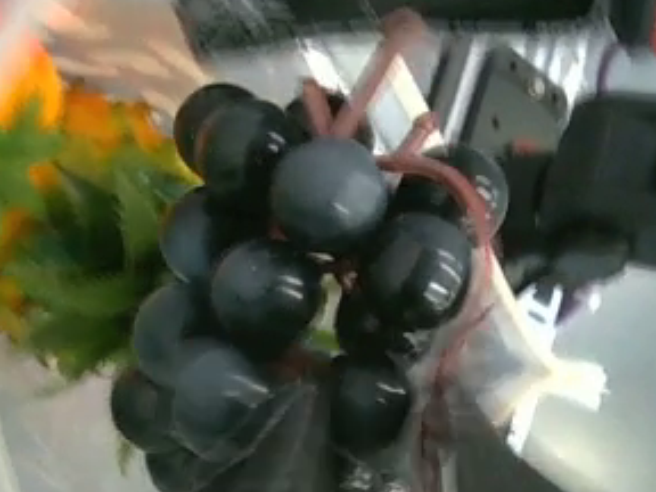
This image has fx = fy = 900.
How far off is point (616,156) from point (176,39)? Use cm. Leave out the unit. 28.5
what is distance between point (310,342) and point (313,383)
Use cm. Leave out the unit. 0.7
How far away from the viewer does point (176,39) sit? Use cm. Leave out the unit. 18.3
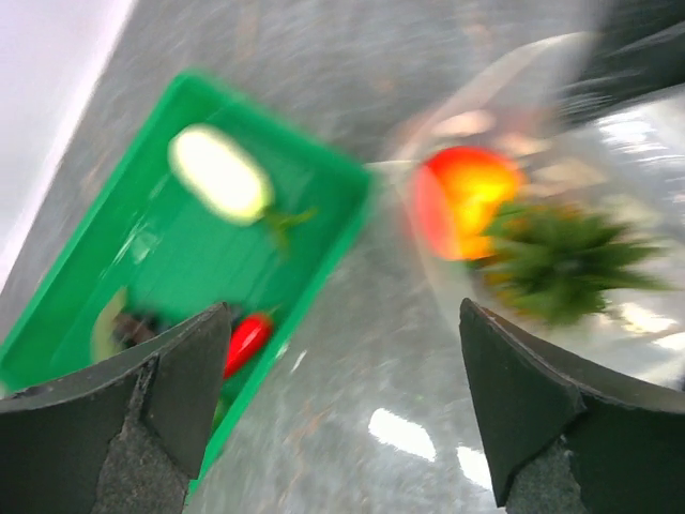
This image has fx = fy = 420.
How far off is point (223,205) from point (202,47)? Use cm. Leave out the unit. 21.0
what is distance between point (209,323) and point (370,119)
Use cm. Leave out the unit. 37.1
How far away from the viewer does point (536,258) sit? Use cm. Leave out the unit. 26.8
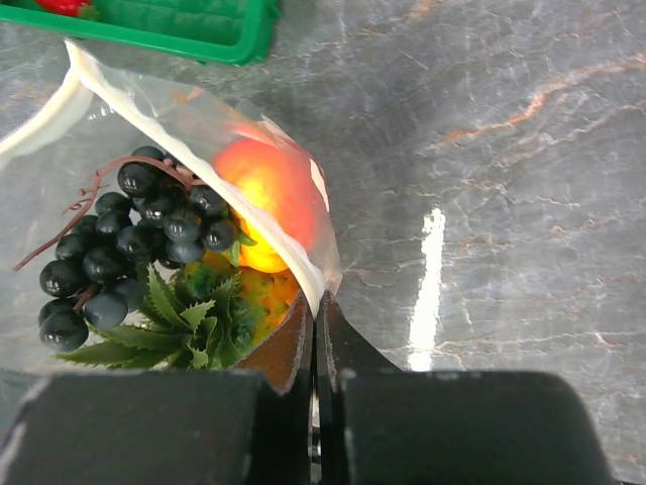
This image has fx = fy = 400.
How far off is point (338,348) from point (506,332)? Use cm. Leave out the unit. 28.7
what is distance between point (73,410) and point (270,91)
Use cm. Leave out the unit. 33.7
How far away from the viewer does point (506,332) sit? Use cm. Leave out the unit. 32.8
